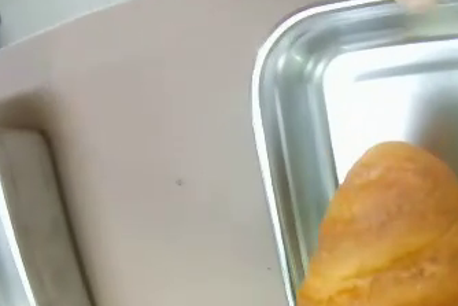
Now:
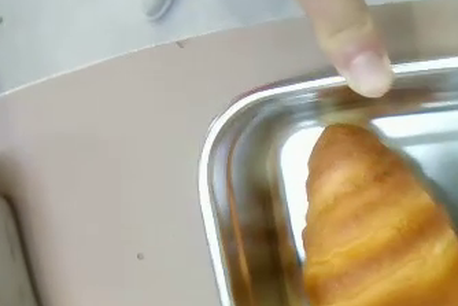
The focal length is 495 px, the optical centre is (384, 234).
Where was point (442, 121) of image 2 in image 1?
out of view
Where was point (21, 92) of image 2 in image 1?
[57, 29]
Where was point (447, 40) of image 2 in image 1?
out of view
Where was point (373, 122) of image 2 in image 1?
[413, 45]
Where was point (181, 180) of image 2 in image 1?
[222, 105]
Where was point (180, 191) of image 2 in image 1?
[221, 116]
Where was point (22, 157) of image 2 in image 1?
[58, 91]
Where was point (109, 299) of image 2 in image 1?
[145, 228]
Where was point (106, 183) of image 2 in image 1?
[145, 111]
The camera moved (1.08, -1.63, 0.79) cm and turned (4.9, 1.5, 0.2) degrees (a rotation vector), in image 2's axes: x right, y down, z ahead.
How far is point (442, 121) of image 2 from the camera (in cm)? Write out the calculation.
Same point in image 1: out of view, so can't triangulate
Depth by eye ≈ 19.7 cm
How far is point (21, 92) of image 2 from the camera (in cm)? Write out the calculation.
Same point in image 1: (57, 29)
Lens distortion: too large to triangulate
Depth by eye ≈ 20.0 cm
